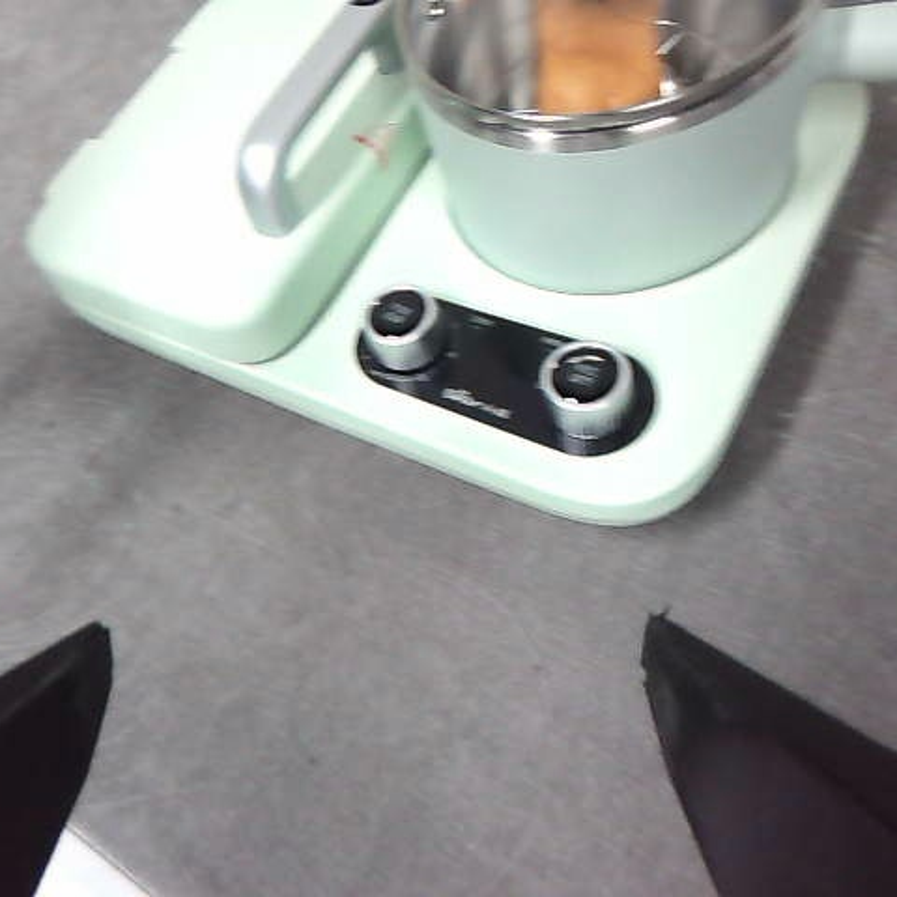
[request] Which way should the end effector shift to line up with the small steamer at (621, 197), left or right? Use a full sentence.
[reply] For alignment with the small steamer at (621, 197), the direction of travel is right.
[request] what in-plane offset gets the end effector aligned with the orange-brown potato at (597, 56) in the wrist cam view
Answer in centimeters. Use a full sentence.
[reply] To line the gripper up with the orange-brown potato at (597, 56), it should move 8.4 cm to the right and 9.3 cm up.
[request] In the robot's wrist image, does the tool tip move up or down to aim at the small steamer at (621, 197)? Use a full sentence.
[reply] As shown by the wrist cam, the gripper reaches the small steamer at (621, 197) in aim by moving up.
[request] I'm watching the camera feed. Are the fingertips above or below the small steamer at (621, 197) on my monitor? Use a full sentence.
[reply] The fingertips appear below the small steamer at (621, 197) in the image.
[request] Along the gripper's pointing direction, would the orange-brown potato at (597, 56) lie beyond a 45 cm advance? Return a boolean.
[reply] False
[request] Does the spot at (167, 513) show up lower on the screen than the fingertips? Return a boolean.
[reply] False.
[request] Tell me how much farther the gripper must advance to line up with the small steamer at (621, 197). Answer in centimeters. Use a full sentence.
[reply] For the fingertips to be even with the small steamer at (621, 197), the arm must advance 22.5 cm.
